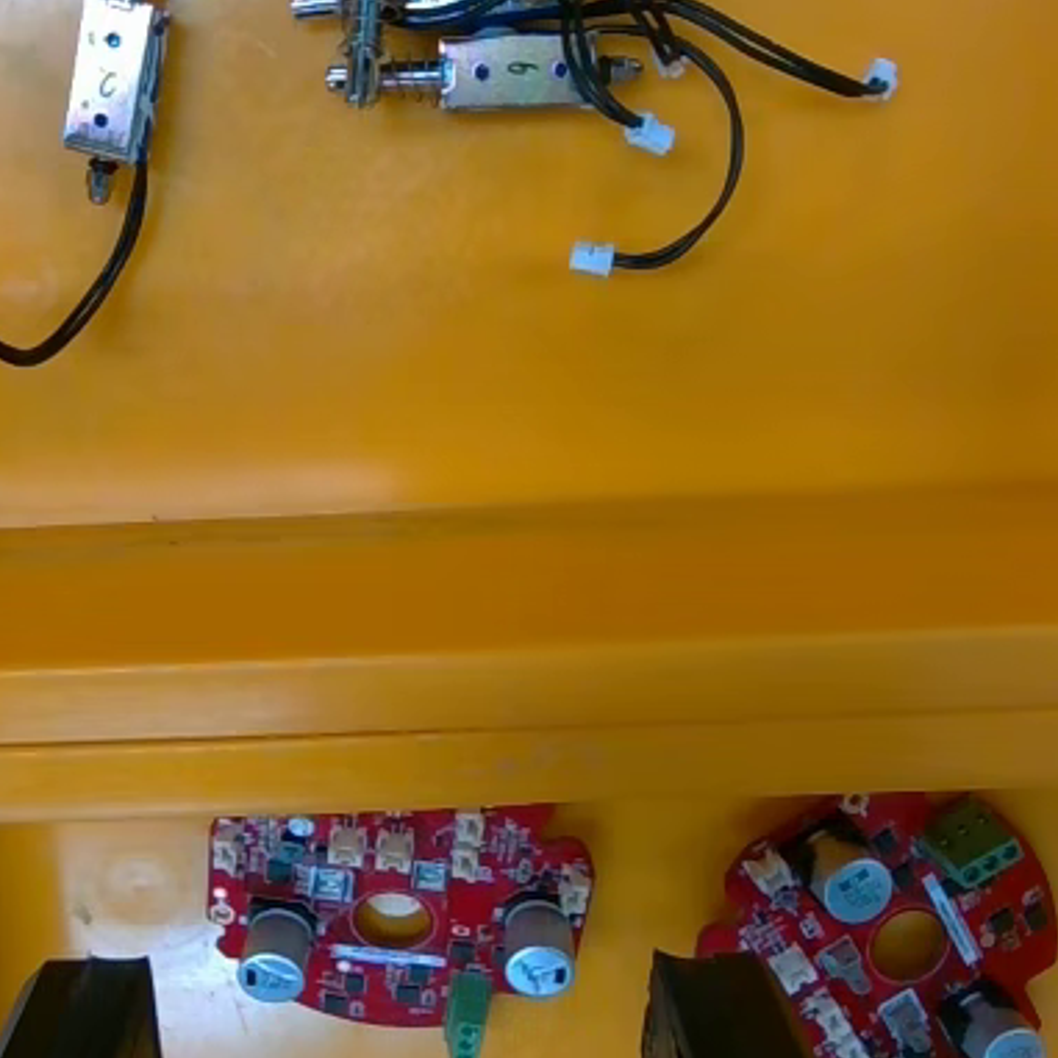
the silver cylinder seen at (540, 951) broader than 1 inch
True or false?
False
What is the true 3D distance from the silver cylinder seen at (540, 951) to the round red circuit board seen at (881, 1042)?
Approximately 3.7 inches
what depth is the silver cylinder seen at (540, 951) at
Approximately 9.6 inches
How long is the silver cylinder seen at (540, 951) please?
Approximately 0.8 inches
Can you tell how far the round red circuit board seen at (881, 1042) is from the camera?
Approximately 10.4 inches
